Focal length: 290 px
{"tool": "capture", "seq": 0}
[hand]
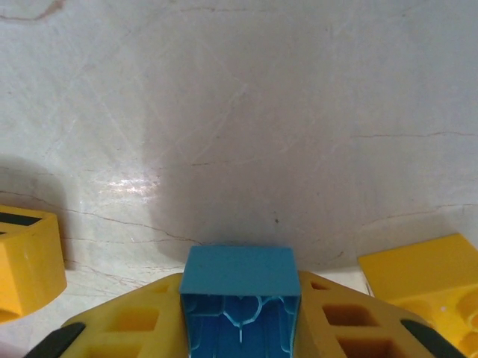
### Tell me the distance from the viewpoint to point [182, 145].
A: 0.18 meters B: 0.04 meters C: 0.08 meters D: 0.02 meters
C

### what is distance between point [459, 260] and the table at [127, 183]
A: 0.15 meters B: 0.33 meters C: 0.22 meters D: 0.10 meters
D

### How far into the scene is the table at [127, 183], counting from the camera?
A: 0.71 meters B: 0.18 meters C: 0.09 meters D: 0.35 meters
C

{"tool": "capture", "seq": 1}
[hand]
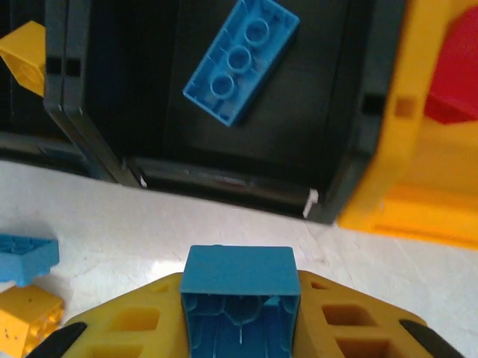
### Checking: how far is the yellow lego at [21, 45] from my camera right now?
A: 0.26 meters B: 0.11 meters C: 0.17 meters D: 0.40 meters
C

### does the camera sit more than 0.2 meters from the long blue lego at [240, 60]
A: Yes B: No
B

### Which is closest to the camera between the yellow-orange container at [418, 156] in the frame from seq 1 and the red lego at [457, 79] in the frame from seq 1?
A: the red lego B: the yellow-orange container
A

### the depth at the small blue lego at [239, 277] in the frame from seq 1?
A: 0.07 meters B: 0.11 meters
A

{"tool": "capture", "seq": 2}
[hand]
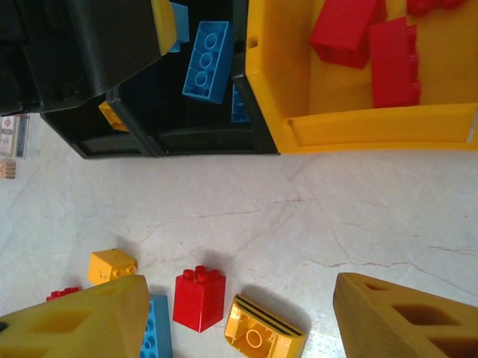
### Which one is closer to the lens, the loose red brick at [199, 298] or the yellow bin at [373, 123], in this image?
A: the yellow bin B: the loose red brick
A

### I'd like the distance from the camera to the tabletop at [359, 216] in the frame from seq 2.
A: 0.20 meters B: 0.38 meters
A

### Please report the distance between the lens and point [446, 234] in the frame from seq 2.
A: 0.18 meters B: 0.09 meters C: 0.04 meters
A

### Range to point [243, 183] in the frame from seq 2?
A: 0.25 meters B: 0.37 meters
A

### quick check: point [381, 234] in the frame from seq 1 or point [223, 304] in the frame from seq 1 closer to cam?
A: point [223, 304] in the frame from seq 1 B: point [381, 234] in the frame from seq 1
A

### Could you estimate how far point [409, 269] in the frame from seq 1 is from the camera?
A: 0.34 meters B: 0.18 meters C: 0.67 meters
B

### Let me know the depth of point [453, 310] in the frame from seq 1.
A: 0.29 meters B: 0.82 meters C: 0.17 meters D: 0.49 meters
C

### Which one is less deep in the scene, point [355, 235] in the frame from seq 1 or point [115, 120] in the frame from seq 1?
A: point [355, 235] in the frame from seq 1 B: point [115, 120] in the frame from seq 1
B

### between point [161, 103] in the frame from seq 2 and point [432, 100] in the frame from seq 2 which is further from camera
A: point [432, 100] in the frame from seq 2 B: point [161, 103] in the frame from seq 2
B

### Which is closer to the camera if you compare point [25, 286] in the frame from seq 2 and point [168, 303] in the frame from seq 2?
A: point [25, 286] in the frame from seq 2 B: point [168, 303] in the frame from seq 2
B

